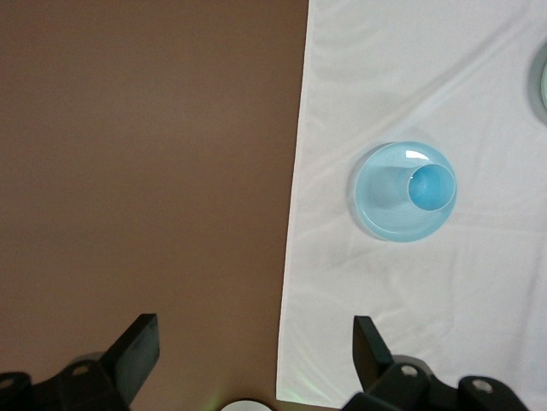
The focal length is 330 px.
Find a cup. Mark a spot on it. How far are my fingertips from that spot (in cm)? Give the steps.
Where the fingertips would meet: pixel (255, 334), depth ≈ 16.4 cm
Cup: pixel (432, 187), depth ≈ 58.9 cm
Forward = object depth - fingertip depth = 58.9 - 16.4 = 42.5 cm
Right of the fingertips ≈ 28.9 cm
Down from the fingertips ≈ -10.2 cm
Total distance = sqrt(forward^2 + right^2 + down^2) = sqrt(42.5^2 + 28.9^2 + (-10.2)^2) = 52.4 cm
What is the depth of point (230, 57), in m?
0.587
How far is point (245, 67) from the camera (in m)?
0.589
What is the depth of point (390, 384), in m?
0.099
